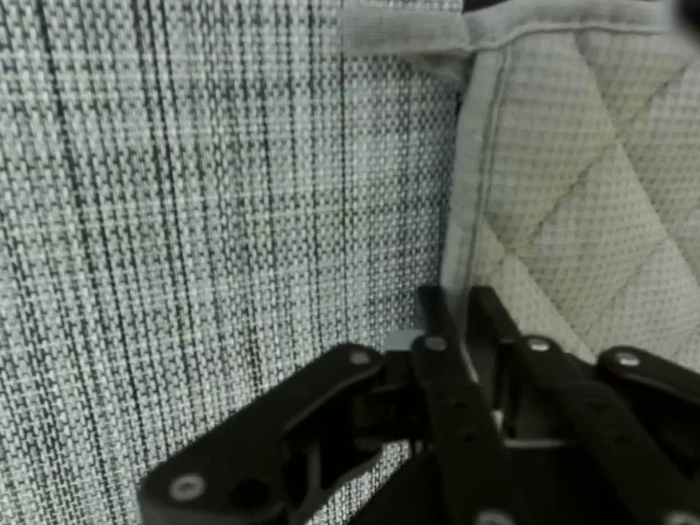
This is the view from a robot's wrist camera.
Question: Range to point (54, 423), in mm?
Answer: ~141 mm.

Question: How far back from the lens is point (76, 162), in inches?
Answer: ~4.9 in.

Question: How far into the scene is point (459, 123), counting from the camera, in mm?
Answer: ~154 mm.

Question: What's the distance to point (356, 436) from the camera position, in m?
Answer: ~0.121 m.

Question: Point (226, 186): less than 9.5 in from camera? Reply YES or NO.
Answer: YES.

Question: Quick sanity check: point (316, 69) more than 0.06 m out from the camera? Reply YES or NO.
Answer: YES.

